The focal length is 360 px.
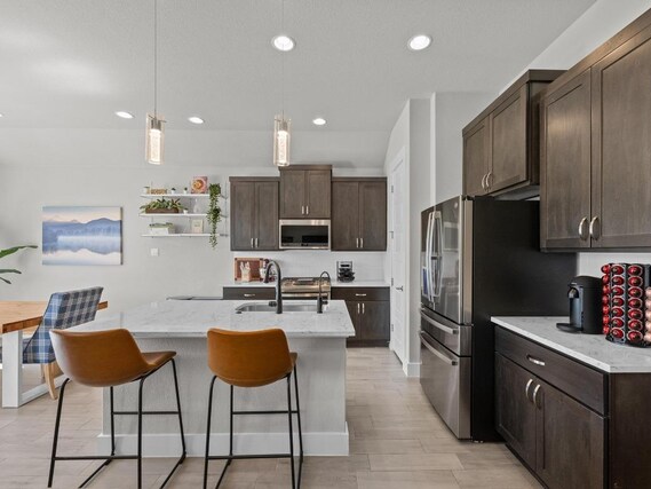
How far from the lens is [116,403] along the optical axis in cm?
232

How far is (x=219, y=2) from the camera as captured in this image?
2342 millimetres

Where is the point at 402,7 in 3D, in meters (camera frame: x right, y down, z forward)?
(0.50, -1.54, 2.36)

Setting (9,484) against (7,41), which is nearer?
(9,484)

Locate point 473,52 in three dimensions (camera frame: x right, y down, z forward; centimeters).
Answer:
(118, -153, 288)

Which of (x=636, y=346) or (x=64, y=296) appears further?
(x=64, y=296)

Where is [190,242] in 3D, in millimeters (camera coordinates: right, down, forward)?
(-2013, -33, 5445)

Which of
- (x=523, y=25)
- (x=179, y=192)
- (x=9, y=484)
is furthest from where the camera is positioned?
(x=179, y=192)

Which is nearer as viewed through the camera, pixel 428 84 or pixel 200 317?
pixel 200 317

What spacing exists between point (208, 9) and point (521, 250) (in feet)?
8.61

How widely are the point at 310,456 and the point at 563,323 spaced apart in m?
1.76

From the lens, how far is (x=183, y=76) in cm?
328

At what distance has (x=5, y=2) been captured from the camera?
234cm

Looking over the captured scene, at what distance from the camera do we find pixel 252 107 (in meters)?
4.02

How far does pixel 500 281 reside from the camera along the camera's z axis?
244 centimetres

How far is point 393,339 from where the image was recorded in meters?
4.61

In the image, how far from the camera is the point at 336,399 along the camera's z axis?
2345 millimetres

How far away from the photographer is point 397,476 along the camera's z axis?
83.5 inches

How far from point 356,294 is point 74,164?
4.54 metres

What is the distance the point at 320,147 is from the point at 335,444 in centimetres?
378

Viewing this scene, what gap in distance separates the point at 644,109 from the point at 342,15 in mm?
1822

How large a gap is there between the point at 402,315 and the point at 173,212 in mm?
3516

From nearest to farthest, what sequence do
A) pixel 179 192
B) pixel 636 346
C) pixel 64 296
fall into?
1. pixel 636 346
2. pixel 64 296
3. pixel 179 192
